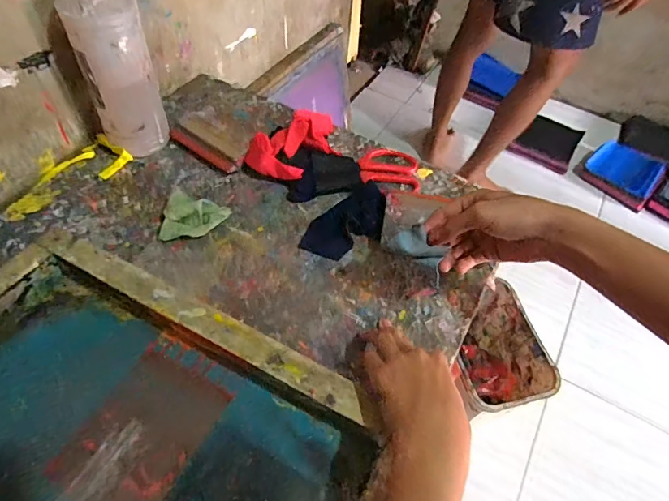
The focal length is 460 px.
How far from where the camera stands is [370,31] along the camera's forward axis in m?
1.895

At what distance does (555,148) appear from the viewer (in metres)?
1.745

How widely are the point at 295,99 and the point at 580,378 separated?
40.51 inches

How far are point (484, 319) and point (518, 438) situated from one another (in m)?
0.286

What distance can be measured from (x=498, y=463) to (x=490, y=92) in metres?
1.249

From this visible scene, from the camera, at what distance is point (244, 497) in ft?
1.351

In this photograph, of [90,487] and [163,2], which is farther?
[163,2]

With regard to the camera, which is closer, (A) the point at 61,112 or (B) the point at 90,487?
(B) the point at 90,487

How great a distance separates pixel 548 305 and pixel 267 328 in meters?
0.987

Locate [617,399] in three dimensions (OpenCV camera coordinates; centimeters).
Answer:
(72.9, 38.2, 118.1)

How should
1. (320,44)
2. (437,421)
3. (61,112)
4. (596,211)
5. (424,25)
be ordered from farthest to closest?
(424,25) > (596,211) > (320,44) > (61,112) > (437,421)

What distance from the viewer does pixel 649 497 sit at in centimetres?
104.6

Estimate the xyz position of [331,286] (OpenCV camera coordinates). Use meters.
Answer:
(-0.003, 0.042, 0.541)

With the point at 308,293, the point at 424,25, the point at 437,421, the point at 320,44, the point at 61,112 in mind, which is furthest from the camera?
the point at 424,25

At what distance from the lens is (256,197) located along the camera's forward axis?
2.019 feet

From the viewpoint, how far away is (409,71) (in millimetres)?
1965

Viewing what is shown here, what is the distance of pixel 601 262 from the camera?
0.391 m

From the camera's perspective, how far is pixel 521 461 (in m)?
1.077

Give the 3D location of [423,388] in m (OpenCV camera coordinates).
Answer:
(0.074, 0.114, 0.385)

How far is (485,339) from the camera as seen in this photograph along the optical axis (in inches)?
46.00

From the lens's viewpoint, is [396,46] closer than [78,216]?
No

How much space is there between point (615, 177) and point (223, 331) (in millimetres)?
1585

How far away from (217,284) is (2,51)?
13.70 inches
